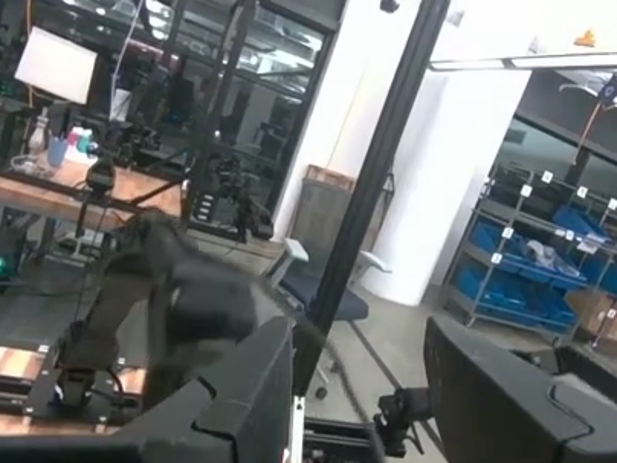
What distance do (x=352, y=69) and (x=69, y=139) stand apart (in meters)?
2.838

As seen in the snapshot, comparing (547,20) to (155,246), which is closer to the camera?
(155,246)

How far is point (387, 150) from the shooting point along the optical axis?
77.5cm

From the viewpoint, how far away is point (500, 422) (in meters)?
0.072

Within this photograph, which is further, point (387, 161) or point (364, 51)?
point (364, 51)

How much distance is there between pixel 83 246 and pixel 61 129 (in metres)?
1.005

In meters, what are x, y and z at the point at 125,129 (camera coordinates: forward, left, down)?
(2.625, 0.948, -0.531)

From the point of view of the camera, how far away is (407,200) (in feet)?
14.469

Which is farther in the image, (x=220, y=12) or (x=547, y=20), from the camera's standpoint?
(x=220, y=12)

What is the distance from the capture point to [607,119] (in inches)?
201.48

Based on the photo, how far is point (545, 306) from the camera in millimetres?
4991

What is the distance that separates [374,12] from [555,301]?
339.0cm

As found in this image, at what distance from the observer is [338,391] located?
2.752 m

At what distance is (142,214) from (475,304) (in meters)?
4.624

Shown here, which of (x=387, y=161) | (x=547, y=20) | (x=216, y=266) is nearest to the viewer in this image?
(x=216, y=266)

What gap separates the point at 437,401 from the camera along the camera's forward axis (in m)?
0.095

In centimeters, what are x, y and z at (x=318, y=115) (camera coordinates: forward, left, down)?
(461.4, -9.8, -106.7)

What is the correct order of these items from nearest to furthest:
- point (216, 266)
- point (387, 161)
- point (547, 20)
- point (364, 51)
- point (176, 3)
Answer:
point (216, 266)
point (387, 161)
point (547, 20)
point (176, 3)
point (364, 51)

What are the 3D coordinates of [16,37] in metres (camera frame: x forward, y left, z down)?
(3.927, 2.259, -1.498)

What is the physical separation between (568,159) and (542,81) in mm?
861

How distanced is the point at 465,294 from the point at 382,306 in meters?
1.003

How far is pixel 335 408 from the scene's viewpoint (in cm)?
258.8

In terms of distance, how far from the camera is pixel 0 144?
3.934 metres
